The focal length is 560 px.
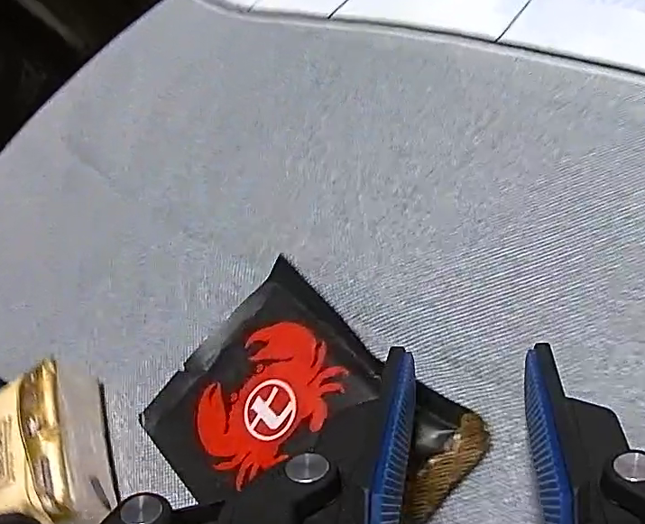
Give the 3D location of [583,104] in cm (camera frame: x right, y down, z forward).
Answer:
(8.5, -5.3, 16.5)

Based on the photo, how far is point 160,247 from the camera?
0.211 m

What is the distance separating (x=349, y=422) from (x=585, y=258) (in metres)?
0.081

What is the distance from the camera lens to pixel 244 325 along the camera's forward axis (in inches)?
6.64

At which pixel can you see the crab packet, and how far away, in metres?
(269, 406), 0.148 metres

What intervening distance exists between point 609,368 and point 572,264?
0.032 meters

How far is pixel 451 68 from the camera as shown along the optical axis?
0.659 feet

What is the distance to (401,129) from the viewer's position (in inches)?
7.58

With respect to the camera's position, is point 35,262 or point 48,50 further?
point 48,50

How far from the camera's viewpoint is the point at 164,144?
0.250 metres

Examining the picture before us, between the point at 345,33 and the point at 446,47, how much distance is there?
2.23 inches

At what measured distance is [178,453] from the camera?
15.7cm

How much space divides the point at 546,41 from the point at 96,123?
23.0 cm

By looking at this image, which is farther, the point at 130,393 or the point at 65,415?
the point at 130,393

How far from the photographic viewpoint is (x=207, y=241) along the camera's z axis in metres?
0.202

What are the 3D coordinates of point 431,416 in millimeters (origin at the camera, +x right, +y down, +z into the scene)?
(25, 37, 129)

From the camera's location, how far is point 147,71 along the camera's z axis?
29.1 cm

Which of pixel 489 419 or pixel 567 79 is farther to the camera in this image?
pixel 567 79
